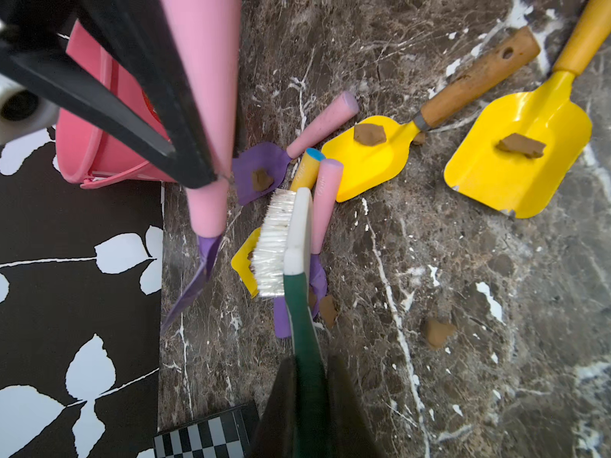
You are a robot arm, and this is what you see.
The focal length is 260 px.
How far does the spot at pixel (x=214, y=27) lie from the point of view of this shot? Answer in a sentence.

Looking through the camera, the spot at pixel (x=214, y=27) is about 2.9 inches away.

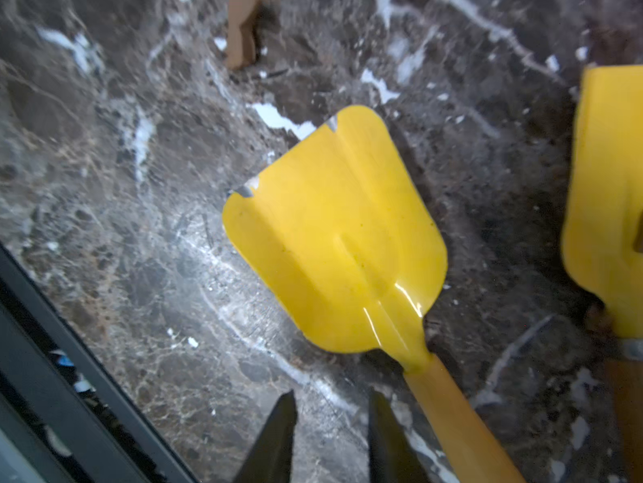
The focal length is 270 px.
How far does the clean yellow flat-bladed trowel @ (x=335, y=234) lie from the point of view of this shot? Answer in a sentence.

Looking through the camera, the clean yellow flat-bladed trowel @ (x=335, y=234) is about 4.2 inches away.

